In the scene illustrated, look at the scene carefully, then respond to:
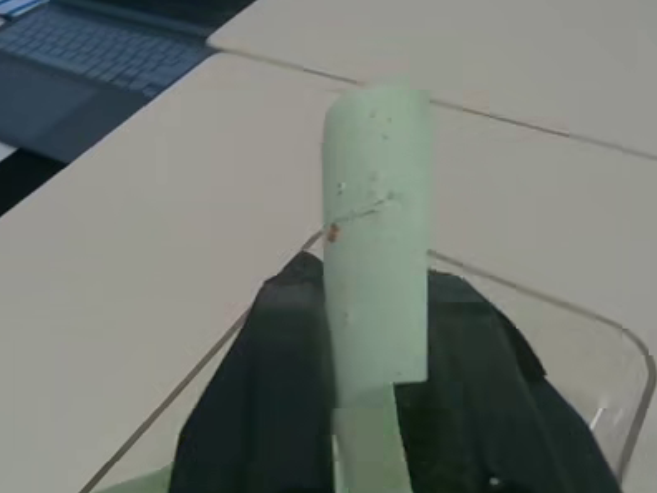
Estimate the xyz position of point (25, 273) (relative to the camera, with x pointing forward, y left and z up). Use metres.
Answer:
(0.279, 0.132, -0.012)

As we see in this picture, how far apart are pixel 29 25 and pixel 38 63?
10.8 centimetres

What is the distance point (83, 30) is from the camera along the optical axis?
2.362 feet

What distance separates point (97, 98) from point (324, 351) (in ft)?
1.96

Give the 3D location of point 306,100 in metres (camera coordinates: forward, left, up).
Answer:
(0.371, 0.013, 0.083)

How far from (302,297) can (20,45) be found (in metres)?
0.74

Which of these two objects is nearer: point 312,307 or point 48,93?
point 312,307

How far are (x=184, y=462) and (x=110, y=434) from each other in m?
0.17

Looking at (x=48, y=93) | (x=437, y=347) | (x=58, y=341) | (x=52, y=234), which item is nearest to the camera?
(x=437, y=347)

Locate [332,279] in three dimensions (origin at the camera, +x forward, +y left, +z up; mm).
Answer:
(77, 0, -4)

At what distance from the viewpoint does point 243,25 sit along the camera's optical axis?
1.459ft

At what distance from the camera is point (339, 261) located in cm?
7.8

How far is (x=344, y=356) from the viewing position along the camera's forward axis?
0.238 feet

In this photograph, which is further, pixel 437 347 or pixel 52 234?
pixel 52 234

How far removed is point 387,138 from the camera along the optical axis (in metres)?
0.08

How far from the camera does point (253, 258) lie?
27.8 cm

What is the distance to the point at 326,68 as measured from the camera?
0.40m

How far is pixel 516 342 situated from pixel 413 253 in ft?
0.05

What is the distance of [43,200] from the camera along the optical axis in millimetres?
315

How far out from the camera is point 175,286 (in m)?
0.27

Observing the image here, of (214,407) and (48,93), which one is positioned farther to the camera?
(48,93)

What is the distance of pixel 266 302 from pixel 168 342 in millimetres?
176

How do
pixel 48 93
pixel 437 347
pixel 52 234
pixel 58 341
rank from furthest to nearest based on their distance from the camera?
pixel 48 93
pixel 52 234
pixel 58 341
pixel 437 347
